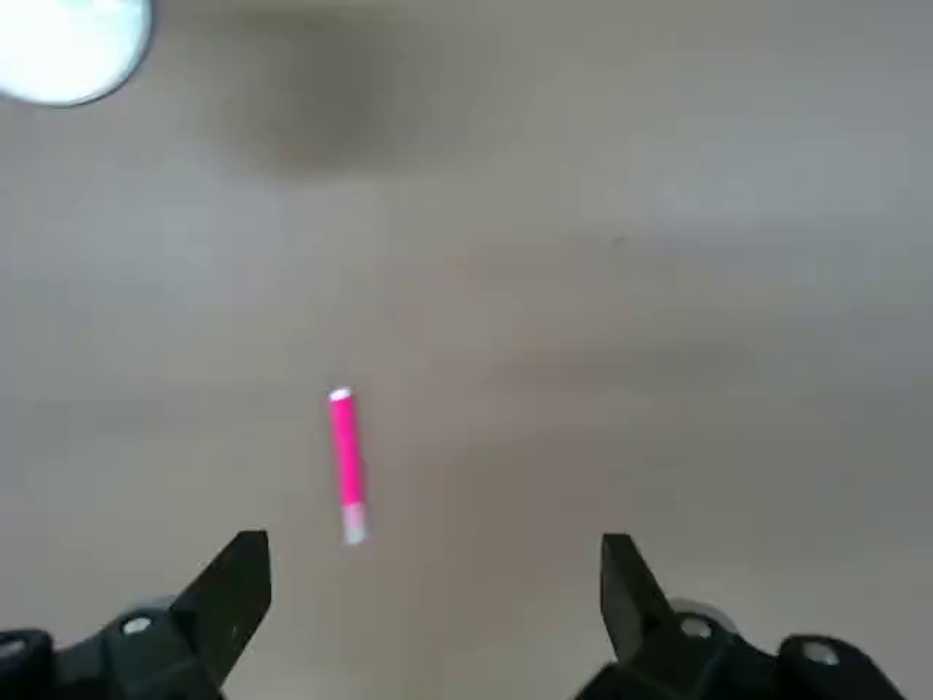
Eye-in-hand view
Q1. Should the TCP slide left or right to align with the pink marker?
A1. left

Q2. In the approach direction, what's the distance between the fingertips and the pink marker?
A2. 30.0 cm

